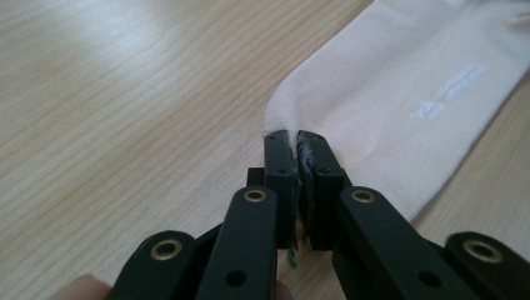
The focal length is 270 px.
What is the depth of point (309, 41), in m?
0.158
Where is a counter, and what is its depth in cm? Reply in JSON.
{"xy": [125, 113], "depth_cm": 13.6}
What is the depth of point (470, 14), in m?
0.161
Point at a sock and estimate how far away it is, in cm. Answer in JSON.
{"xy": [400, 94], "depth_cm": 12.7}
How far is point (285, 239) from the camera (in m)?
0.081
